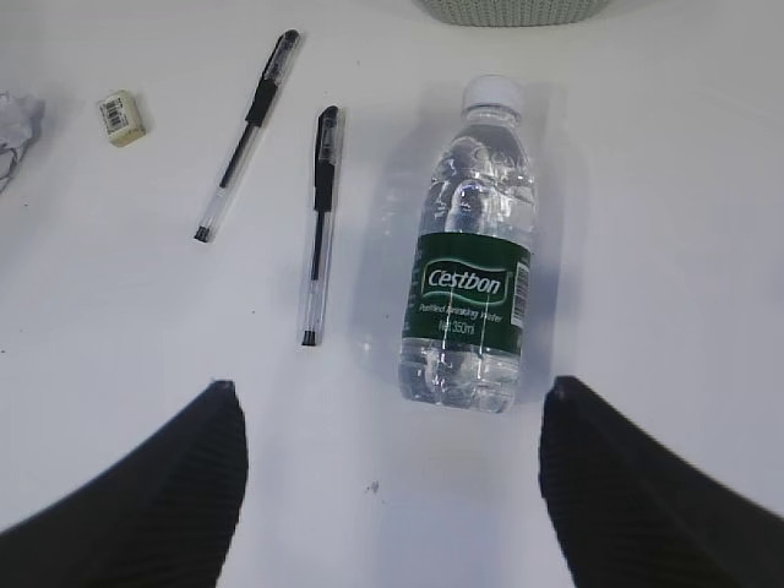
What's the eraser located at (123,120)'s width? About 24 mm across.
Distance from camera: which is greater, the bottle located at (473,265) or the eraser located at (123,120)? The eraser, I'd say.
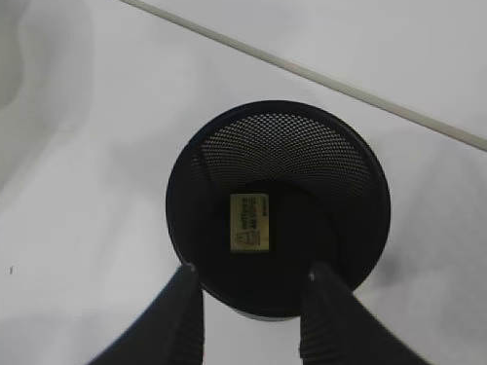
What's the small yellowish eraser located at (250,222)'s width? About 21 mm across.
